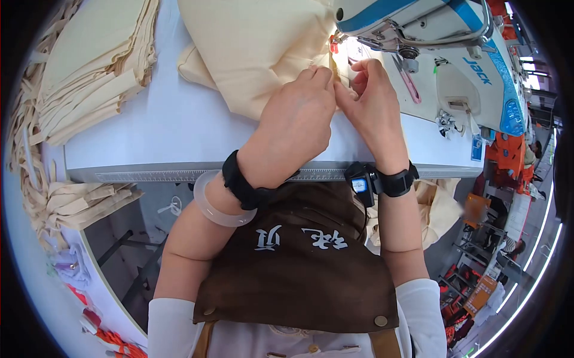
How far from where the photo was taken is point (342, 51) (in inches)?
8.82

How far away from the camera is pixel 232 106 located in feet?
0.594

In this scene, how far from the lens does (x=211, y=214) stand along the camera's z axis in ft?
0.591

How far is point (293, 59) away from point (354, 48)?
0.109m

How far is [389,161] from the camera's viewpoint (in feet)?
0.642

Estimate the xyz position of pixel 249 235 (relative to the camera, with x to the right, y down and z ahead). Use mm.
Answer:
(-58, 94, 278)

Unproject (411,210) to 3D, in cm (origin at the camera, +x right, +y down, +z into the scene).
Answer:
(19.1, 5.2, 22.9)

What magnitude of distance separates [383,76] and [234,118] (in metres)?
0.193

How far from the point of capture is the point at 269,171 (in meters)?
0.163

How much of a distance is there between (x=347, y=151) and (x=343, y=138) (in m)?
0.021

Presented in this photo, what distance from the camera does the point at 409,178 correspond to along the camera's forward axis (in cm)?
19.8

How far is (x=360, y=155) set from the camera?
0.888 feet

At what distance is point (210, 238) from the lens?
0.655 feet

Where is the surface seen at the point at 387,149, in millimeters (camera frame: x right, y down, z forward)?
(119, -32, 192)

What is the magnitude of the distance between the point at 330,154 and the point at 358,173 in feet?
0.192

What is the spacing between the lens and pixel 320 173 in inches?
10.94
